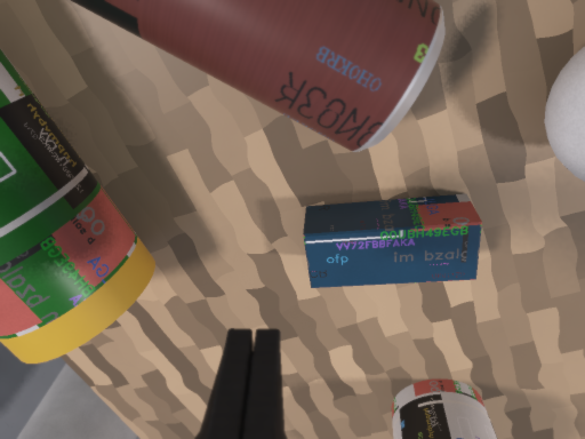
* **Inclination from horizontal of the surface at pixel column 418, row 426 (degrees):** 87 deg
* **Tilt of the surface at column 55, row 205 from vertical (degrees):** 22 deg
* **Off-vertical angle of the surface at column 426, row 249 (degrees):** 90 deg
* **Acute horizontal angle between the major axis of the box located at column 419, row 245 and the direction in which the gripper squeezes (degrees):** 8 deg
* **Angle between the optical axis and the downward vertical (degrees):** 32 deg
